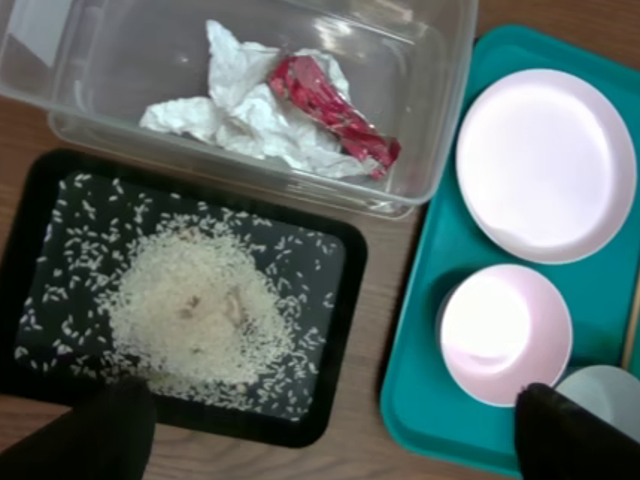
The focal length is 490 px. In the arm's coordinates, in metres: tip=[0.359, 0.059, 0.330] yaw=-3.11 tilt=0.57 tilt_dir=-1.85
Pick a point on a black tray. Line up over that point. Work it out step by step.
Black tray: at (5, 376)
Spot straight below the gripper: (262, 300)
Offset right in the image ≈ -0.202 m
Offset up in the image ≈ -0.060 m
Image right, in the arm's axes = (cos(yaw), sin(yaw)) = (cos(-3.11), sin(-3.11)) = (-1.000, -0.032)
Image up, in the arm's axes = (-sin(yaw), cos(yaw)) = (0.032, -1.000)
Move = offset right × image right + offset up × image up = -0.202 × (-1.000, -0.032) + (-0.060) × (0.032, -1.000) = (0.200, 0.066) m
Goal = tip + move = (0.359, 0.059) + (0.200, 0.066) = (0.559, 0.125) m
Length of the move = √(0.200² + 0.066²) = 0.211 m
Lined up before the move (within 0.02 m)? 0.211 ≥ 0.02, so no
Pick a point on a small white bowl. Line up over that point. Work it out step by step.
Small white bowl: at (546, 160)
Spot straight below the gripper: (262, 300)
Offset right in the image ≈ 0.274 m
Offset up in the image ≈ 0.135 m
Image right, in the arm's axes = (cos(yaw), sin(yaw)) = (cos(-3.11), sin(-3.11)) = (-1.000, -0.032)
Image up, in the arm's axes = (-sin(yaw), cos(yaw)) = (0.032, -1.000)
Move = offset right × image right + offset up × image up = 0.274 × (-1.000, -0.032) + 0.135 × (0.032, -1.000) = (-0.270, -0.144) m
Goal = tip + move = (0.359, 0.059) + (-0.270, -0.144) = (0.089, -0.085) m
Length of the move = √((-0.270)² + (-0.144)²) = 0.306 m
Lined up before the move (within 0.02 m)? 0.306 ≥ 0.02, so no
